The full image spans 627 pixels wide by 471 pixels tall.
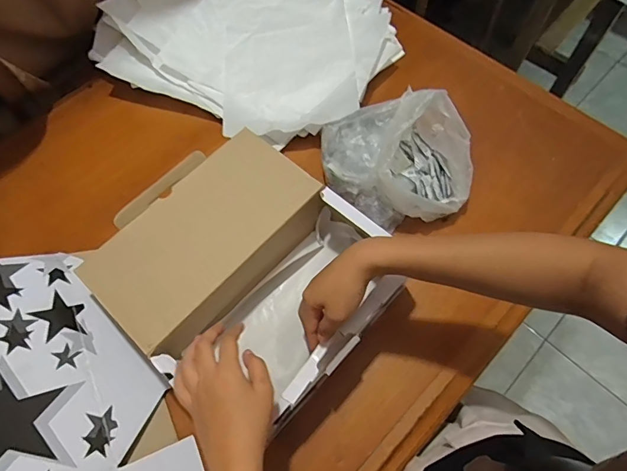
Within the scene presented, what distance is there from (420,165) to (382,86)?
0.700ft

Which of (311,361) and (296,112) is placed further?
(296,112)

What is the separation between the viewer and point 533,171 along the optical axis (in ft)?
2.029

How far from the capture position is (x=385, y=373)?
512mm

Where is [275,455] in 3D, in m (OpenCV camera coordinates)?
(-0.044, 0.253, 0.478)

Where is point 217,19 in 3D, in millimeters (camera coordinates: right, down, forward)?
(-170, -385, 739)

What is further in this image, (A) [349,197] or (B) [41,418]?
(A) [349,197]

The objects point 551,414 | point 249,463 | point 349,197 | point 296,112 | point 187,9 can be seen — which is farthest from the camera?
point 551,414

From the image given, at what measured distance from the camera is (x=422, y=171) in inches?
22.84

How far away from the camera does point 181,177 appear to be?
1.737ft

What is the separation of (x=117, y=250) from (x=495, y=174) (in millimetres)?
519

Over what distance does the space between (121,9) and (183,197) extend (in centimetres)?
36.7

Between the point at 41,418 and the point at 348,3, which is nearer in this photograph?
the point at 41,418

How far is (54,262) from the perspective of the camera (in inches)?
20.78

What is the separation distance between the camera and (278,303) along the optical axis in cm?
55.4

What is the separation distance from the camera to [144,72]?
26.85 inches

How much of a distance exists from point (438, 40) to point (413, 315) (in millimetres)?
491

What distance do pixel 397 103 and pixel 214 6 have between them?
422 millimetres

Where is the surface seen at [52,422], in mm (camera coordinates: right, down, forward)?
(-271, 194, 431)

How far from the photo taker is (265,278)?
1.876ft

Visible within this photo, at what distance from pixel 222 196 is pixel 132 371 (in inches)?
9.46

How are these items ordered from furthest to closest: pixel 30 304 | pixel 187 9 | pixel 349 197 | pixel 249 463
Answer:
pixel 187 9
pixel 349 197
pixel 30 304
pixel 249 463

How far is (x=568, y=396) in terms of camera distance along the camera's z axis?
3.636 feet
